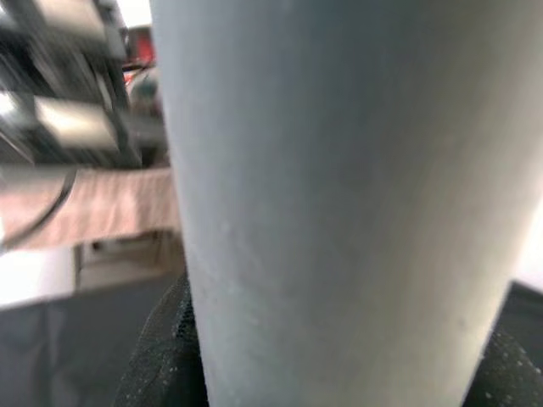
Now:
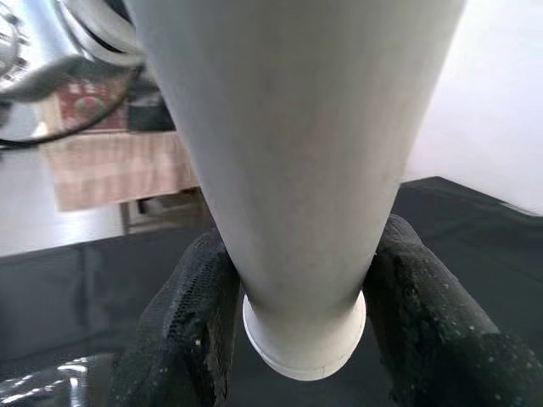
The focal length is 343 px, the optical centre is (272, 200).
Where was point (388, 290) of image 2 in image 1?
on the gripper
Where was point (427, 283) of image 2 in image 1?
on the gripper
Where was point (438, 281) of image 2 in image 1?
on the gripper
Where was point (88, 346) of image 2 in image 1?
out of view
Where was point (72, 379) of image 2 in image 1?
out of view
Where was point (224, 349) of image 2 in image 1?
on the gripper
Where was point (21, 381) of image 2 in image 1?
out of view
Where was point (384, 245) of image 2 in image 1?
on the gripper
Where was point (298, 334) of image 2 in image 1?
out of view
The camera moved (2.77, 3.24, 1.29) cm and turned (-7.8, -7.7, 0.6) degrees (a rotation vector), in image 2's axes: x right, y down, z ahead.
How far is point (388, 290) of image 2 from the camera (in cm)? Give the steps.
In image 1: it moves with the camera, so can't triangulate
Depth by eye ≈ 7.0 cm
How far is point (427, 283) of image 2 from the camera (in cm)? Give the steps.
In image 1: it moves with the camera, so can't triangulate
Depth by eye ≈ 6.2 cm
